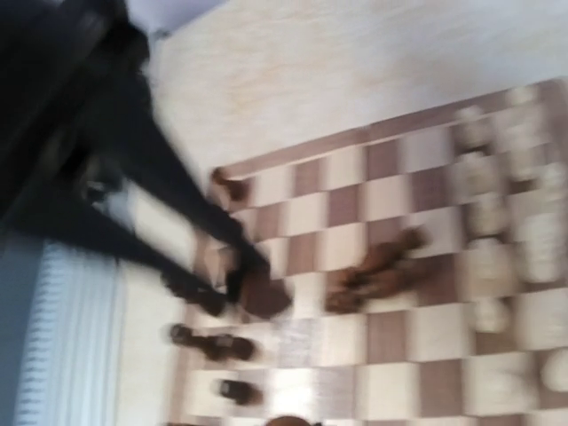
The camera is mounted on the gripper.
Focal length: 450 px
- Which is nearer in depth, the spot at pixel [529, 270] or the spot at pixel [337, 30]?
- The spot at pixel [529, 270]
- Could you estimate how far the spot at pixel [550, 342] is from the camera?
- Roughly 8.0 inches
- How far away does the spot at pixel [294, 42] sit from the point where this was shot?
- Roughly 18.5 inches
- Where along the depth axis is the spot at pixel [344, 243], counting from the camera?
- Roughly 11.5 inches
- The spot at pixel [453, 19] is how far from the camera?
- Roughly 14.6 inches
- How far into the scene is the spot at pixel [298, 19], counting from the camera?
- Roughly 19.2 inches
